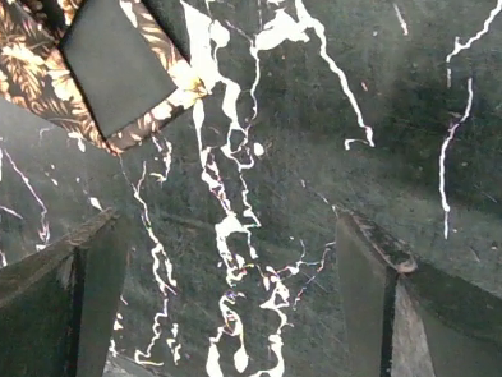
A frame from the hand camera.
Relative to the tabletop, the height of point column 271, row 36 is 0.0 centimetres.
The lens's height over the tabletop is 16.3 centimetres.
